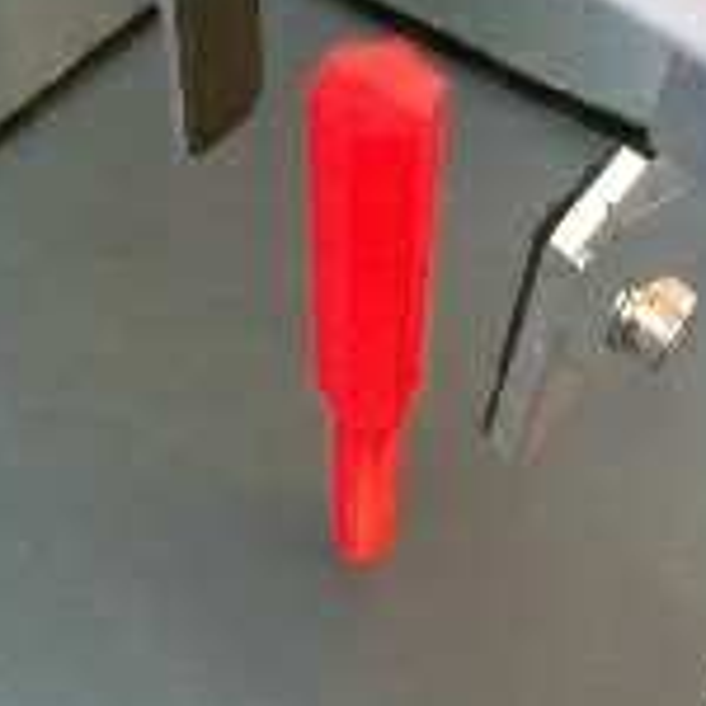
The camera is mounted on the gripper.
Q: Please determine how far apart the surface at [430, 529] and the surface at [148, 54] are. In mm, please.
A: about 206 mm
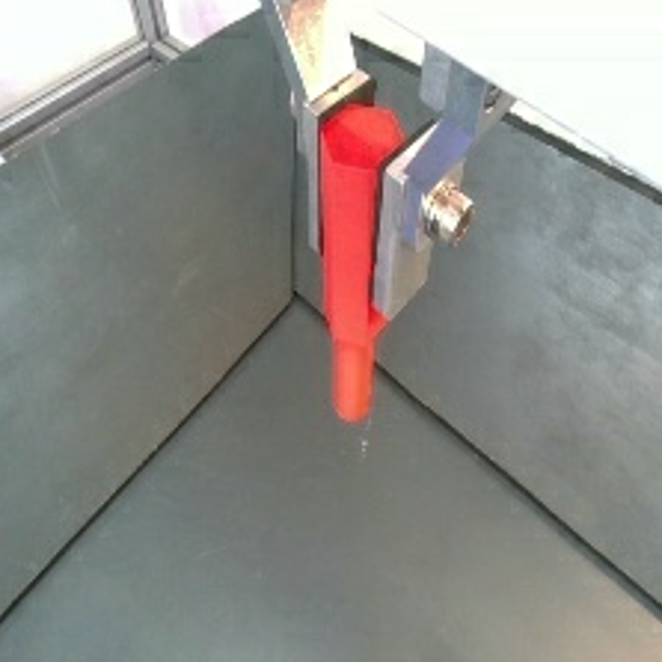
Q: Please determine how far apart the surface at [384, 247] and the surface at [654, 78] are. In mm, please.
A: about 74 mm
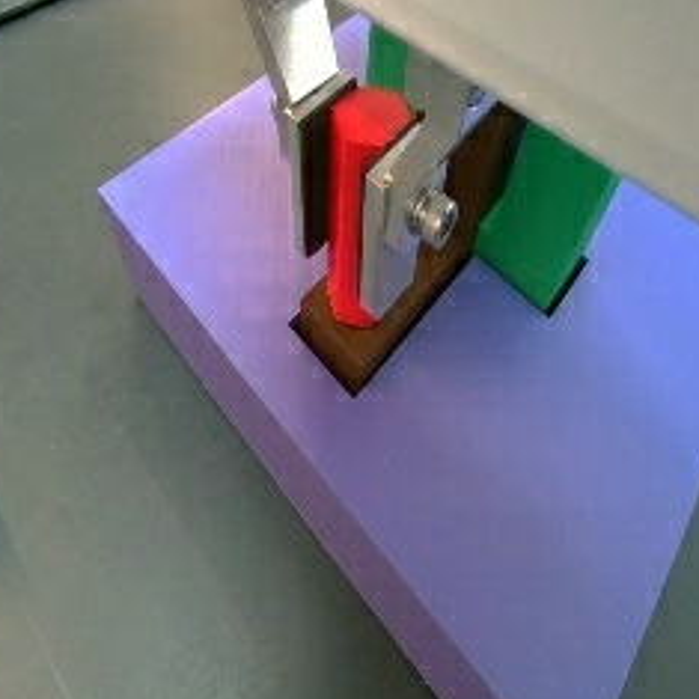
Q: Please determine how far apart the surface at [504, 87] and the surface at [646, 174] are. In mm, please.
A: about 22 mm
